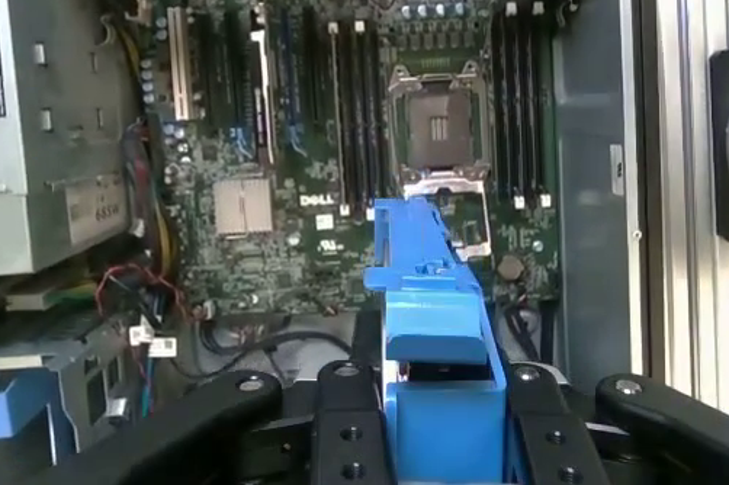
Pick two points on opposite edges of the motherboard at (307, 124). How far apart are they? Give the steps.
Actual size ≈ 31.7 cm
Edge pixels: (154, 138), (552, 104)
Size in the image = √((552 − 154)² + (138 − 104)²) = 399 px
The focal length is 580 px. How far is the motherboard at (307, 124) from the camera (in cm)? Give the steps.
Depth = focal length × actual size / size in the image = 580 × 31.7 / 399 = 46.1 cm
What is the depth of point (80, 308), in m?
0.413
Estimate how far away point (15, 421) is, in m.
0.338
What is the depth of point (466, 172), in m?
0.458
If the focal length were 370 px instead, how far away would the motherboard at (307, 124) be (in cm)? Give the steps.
Depth = focal length × actual size / size in the image = 370 × 31.7 / 399 = 29.4 cm
